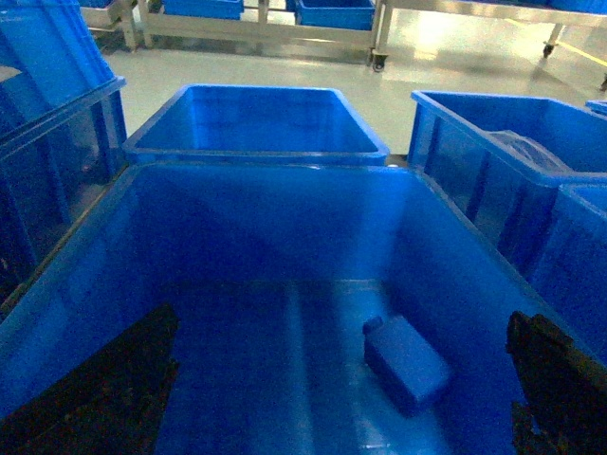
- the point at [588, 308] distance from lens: 0.386 m
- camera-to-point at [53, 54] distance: 0.564 m
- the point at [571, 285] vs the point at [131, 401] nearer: The point at [131, 401]
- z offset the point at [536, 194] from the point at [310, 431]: 0.122 m
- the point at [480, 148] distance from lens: 0.575 m
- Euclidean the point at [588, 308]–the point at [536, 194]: 0.140 m
